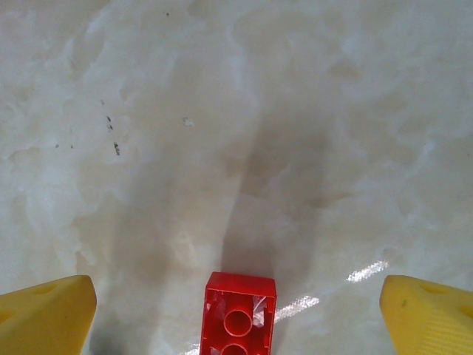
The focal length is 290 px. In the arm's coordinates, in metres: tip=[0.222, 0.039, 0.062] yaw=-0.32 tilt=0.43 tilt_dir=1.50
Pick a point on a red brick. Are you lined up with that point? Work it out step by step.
Red brick: at (238, 314)
Spot straight below the gripper: (249, 245)
Error right in the picture ≈ -0.004 m
Error up in the picture ≈ -0.030 m
Picture right, in the arm's axes = (cos(yaw), sin(yaw)) = (cos(-0.32), sin(-0.32)) = (0.949, -0.315)
Picture up, in the arm's axes = (-sin(yaw), cos(yaw)) = (0.315, 0.949)
Move = error right · picture right + error up · picture up = -0.004 · (0.949, -0.315) + (-0.030) · (0.315, 0.949) = (-0.013, -0.027) m
Goal = tip + move = (0.222, 0.039) + (-0.013, -0.027) = (0.209, 0.012) m
Length of the move = √((-0.013)² + (-0.027)²) = 0.030 m
Lined up (within 0.02 m)? 0.030 ≥ 0.02, so no
